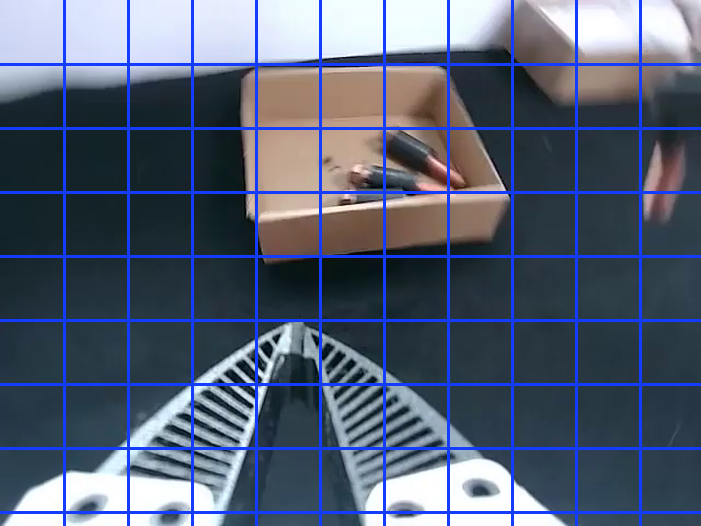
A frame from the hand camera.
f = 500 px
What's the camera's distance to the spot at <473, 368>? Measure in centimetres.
~31.2 centimetres.
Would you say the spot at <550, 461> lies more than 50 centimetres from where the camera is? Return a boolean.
False
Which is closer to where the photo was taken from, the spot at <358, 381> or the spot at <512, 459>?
The spot at <358, 381>.
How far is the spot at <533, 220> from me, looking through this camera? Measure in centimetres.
~42.0 centimetres.
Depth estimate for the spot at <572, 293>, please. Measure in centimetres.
~37.2 centimetres.
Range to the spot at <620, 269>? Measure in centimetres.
~39.8 centimetres.
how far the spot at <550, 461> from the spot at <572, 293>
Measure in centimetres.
~13.8 centimetres.
